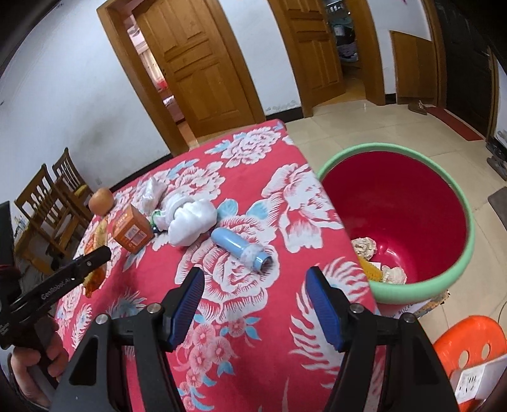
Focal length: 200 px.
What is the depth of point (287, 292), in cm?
14.9
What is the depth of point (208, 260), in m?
0.195
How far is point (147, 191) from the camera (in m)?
0.292
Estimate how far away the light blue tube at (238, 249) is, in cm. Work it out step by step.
True size ≈ 1.7 cm
Edges: (234, 256), (245, 240)
Size in the image = √((245 − 234)² + (256 − 240)²) = 19 px
Depth = focal length × true size / size in the image = 200 × 1.7 / 19 = 17.9 cm
